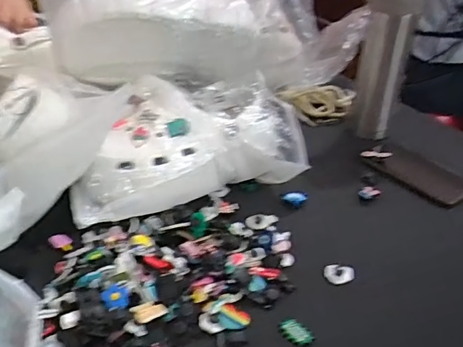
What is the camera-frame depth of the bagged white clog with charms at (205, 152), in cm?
58.7
